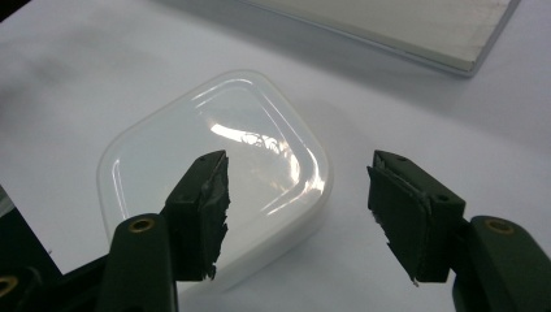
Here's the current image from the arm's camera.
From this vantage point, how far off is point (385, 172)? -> About 8.9 cm.
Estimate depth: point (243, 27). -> About 30.9 cm.
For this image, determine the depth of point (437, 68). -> About 23.0 cm.
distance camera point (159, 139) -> About 25.9 cm.
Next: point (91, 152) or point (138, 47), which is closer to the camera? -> Point (91, 152).
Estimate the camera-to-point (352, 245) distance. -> About 18.7 cm.
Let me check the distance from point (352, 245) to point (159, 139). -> About 18.9 cm.
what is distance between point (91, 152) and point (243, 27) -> About 20.2 cm.
